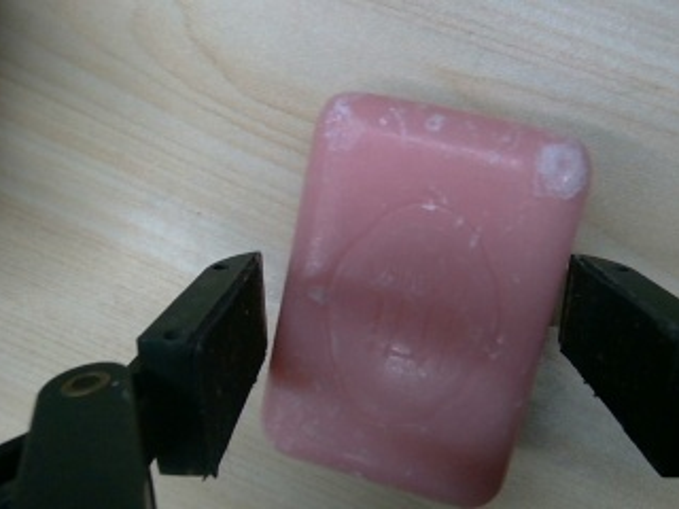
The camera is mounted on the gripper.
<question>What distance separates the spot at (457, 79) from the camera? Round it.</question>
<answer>Depth: 0.11m.</answer>
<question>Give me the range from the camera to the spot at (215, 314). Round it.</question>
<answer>About 0.07m.</answer>
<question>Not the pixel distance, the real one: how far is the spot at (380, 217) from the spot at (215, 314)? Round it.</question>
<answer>Just about 0.03m.</answer>
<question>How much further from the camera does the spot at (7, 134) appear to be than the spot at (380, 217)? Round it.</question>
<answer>by 0.06m</answer>
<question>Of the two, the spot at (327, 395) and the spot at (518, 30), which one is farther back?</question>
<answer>I'd go with the spot at (518, 30).</answer>
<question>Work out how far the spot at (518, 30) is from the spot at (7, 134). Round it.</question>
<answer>I'd say 0.14m.</answer>
